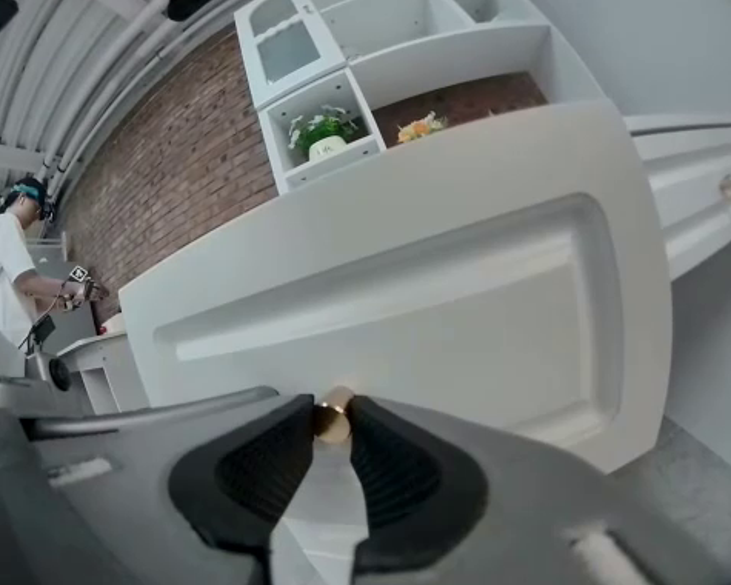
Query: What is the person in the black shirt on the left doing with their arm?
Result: The shirt is white; the arm is held out in front.
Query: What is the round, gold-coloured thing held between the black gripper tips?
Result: A small knob
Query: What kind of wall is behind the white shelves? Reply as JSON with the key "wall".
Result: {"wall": "brick"}
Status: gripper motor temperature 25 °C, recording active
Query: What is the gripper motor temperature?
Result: 25 °C
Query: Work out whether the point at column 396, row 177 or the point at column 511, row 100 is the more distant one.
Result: the point at column 511, row 100
